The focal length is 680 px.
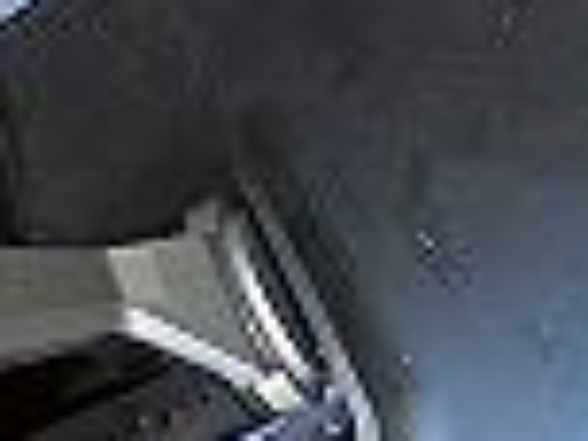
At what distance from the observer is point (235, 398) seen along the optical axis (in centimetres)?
32.7

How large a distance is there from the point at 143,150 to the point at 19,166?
0.116 meters

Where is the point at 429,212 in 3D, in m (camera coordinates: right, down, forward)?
(0.076, -0.004, 0.406)

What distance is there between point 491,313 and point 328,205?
4.27 inches

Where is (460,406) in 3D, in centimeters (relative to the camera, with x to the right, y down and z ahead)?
(8.8, 10.0, 38.2)

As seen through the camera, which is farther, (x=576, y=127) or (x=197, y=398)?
(x=576, y=127)

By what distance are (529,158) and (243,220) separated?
0.161 m

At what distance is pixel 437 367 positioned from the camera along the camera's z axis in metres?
0.388

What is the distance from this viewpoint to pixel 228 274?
33.0 centimetres

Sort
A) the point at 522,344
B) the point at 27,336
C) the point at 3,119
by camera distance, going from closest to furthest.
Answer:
the point at 27,336
the point at 522,344
the point at 3,119

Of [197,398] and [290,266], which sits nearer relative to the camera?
[197,398]

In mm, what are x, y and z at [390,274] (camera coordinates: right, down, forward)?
(54, 31, 403)

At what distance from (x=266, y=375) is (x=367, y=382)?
9.1 cm

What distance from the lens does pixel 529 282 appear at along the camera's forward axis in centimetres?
38.8

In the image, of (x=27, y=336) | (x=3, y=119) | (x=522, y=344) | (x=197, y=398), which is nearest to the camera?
(x=27, y=336)

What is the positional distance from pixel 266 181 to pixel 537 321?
0.172 meters

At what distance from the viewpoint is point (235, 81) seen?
0.450 m

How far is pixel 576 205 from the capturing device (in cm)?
38.9

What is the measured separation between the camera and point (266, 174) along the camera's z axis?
43.3 cm

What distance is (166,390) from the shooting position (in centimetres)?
26.5

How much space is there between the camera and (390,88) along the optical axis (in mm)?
424

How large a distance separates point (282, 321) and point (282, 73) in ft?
0.577

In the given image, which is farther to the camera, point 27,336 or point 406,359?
point 406,359
